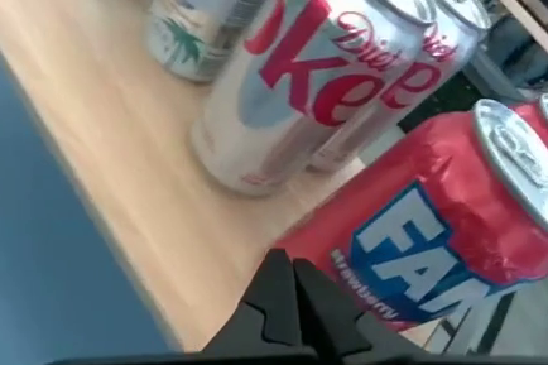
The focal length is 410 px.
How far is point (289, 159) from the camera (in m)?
0.201
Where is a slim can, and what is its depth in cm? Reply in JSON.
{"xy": [202, 6], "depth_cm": 21.1}
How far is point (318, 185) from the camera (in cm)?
26.3
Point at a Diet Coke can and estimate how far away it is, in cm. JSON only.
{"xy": [332, 42], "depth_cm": 14.9}
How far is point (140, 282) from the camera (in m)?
0.173
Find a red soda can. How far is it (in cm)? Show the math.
Location: (455, 221)
Edge pixels: (381, 157), (489, 295)
Size in pixels = sqrt((489 - 381)**2 + (295 - 157)**2) = 175 px
Physical size ~ 5.8 cm
Distance from the camera = focal length * physical size / size in pixels = 410 * 5.8 / 175 = 13.6 cm
